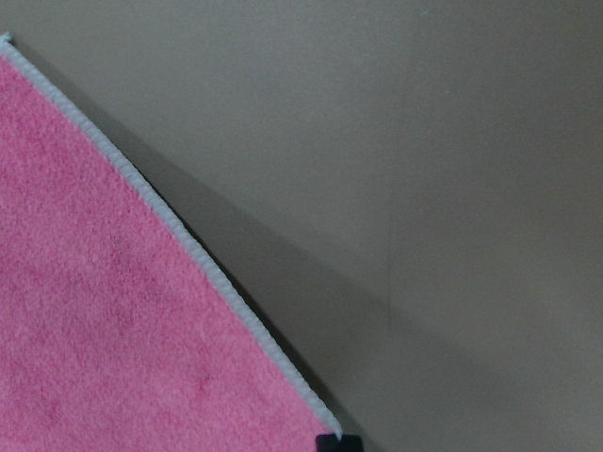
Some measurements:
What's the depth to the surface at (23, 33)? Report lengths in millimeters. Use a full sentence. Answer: Along the camera's viewing axis, the surface at (23, 33) is 205 mm out.
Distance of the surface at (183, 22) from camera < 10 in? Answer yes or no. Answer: Yes.
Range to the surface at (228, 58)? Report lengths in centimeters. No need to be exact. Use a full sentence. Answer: Along the camera's viewing axis, the surface at (228, 58) is 19 cm out.
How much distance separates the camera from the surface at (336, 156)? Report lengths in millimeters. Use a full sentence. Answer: The camera sees the surface at (336, 156) at a depth of 182 mm.
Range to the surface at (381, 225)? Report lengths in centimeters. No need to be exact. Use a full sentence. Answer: From where the picture was taken, the surface at (381, 225) is about 18 cm away.
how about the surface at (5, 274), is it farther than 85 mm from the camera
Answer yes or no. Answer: Yes.
